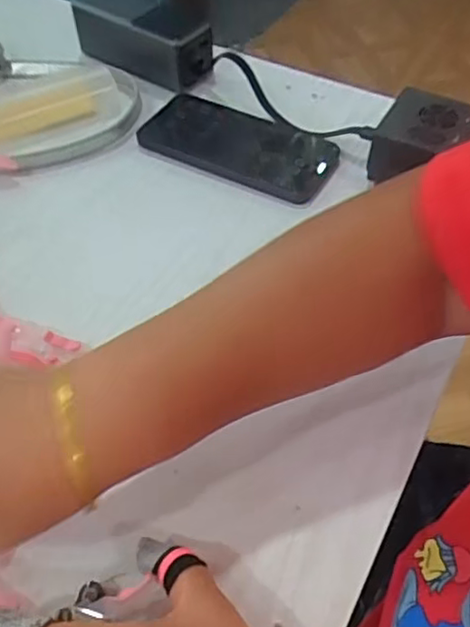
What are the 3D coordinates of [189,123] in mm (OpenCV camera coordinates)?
(-38, -160, 534)

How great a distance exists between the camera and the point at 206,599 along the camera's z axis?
260 mm

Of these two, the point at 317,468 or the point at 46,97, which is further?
the point at 46,97

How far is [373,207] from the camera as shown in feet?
1.027

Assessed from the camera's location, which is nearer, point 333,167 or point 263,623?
point 263,623

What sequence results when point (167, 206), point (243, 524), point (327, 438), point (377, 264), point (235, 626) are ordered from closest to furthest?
point (235, 626)
point (377, 264)
point (243, 524)
point (327, 438)
point (167, 206)

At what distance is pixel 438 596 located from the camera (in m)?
0.355

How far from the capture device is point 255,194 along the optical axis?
0.486 meters

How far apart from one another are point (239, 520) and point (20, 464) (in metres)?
0.122

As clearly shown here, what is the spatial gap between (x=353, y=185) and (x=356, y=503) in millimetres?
274

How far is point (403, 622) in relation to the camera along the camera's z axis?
1.166 ft

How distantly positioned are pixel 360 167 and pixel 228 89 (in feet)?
0.485

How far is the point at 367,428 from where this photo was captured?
0.357 meters

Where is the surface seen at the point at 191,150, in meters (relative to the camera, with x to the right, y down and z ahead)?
(-0.035, -0.131, 0.510)

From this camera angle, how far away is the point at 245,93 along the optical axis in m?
0.531

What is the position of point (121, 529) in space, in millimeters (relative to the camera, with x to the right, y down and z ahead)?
(-59, 113, 322)

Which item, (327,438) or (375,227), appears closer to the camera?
(375,227)

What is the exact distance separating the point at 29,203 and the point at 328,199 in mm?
233

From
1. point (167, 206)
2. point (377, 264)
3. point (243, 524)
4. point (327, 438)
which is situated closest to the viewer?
point (377, 264)

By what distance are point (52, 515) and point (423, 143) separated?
363mm

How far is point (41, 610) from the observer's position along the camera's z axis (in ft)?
0.974

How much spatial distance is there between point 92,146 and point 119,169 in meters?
0.036

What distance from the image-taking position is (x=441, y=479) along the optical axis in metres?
0.527
